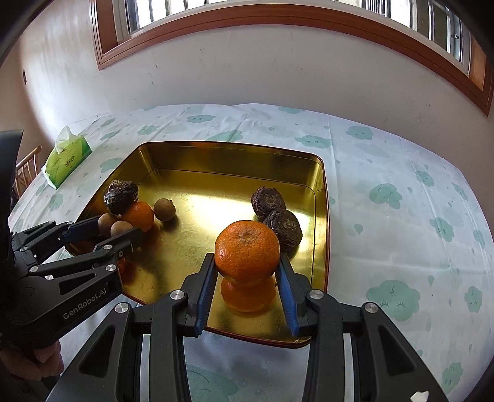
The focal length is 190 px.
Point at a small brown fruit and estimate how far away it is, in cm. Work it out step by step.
Pixel: (163, 207)
Edges: (158, 199), (170, 220)
Apparent span = √((170 - 158)² + (220 - 199)²) = 24 px
True span ≈ 2.6 cm
Distance from the camera = focal length × true span / apparent span = 190 × 2.6 / 24 = 20.6 cm
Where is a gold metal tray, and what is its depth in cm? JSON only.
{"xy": [210, 180], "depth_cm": 23.8}
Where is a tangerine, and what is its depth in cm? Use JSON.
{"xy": [139, 214], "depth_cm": 16.8}
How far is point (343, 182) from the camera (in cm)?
22.8
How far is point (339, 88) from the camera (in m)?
0.394
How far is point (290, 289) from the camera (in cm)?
8.3
